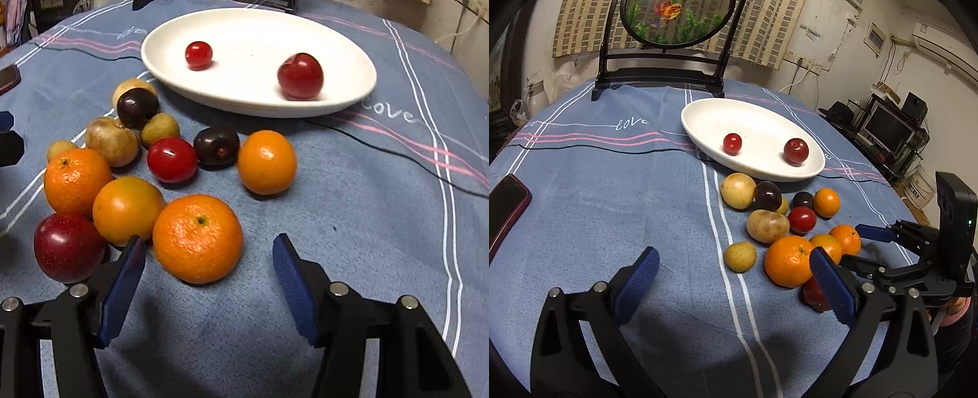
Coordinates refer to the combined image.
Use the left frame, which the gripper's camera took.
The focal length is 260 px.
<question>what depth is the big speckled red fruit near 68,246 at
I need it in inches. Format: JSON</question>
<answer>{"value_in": 3.9}</answer>
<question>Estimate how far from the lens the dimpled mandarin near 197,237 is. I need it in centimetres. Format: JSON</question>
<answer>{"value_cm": 11.0}</answer>
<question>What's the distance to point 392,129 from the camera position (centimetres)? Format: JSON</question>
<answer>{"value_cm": 21.0}</answer>
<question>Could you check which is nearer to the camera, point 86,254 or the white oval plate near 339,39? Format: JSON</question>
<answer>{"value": "point 86,254"}</answer>
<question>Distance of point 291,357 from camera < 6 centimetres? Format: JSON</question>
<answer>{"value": false}</answer>
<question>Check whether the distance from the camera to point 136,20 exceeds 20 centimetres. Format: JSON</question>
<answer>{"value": true}</answer>
